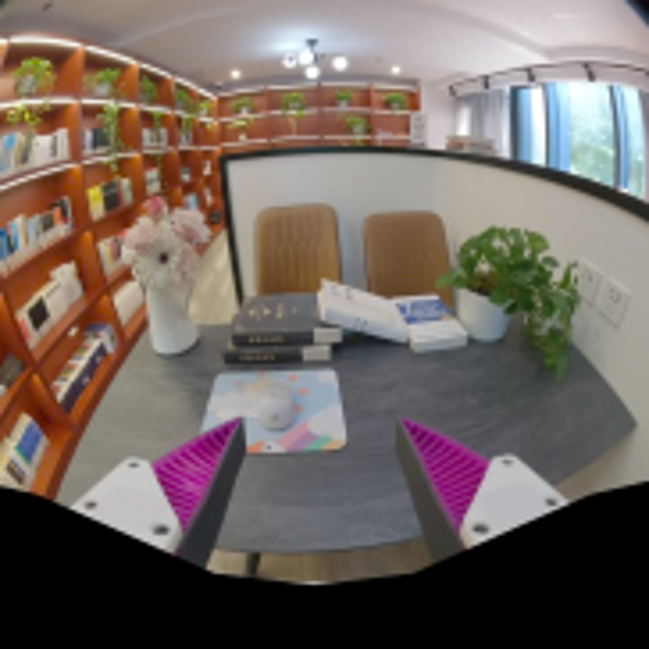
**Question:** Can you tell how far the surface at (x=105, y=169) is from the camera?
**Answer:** That's 1.69 m.

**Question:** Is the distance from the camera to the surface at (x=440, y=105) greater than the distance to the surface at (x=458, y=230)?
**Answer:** Yes

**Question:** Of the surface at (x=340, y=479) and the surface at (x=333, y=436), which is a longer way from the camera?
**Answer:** My answer is the surface at (x=333, y=436).

